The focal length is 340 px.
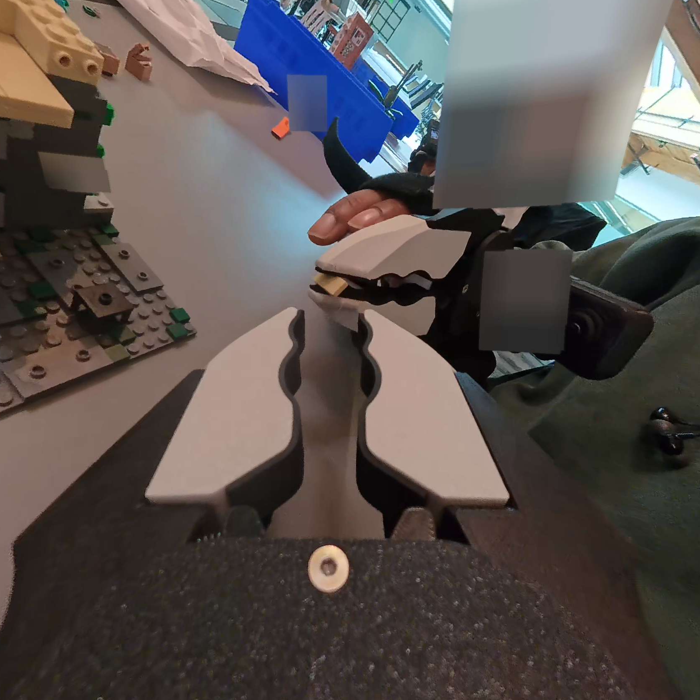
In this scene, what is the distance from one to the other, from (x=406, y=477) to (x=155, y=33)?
53.7 centimetres

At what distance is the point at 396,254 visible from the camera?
149 mm

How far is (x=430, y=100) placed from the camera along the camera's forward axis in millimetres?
2845

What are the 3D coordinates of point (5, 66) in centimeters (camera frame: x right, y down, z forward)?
(-9.9, -8.2, 8.9)

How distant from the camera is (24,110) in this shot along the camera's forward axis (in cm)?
8.9

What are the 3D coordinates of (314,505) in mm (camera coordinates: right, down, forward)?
(-19, 81, 180)

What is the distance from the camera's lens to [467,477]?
2.71 inches

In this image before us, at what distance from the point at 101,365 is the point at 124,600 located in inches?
4.91

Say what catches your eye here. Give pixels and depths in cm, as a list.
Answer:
- half-built model [21,196]: 13.7 cm
- tabletop [202,205]: 25.7 cm

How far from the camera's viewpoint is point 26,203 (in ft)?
0.462

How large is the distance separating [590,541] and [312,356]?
19.8 cm

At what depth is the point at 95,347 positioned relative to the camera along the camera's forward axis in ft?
0.464

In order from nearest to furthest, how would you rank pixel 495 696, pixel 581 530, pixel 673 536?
pixel 495 696
pixel 581 530
pixel 673 536

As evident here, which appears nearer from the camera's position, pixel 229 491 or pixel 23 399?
pixel 229 491

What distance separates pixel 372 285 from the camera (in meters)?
0.168

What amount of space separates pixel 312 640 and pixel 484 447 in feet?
0.159

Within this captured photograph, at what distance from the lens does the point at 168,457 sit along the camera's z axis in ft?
0.223

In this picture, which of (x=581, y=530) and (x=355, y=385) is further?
(x=355, y=385)
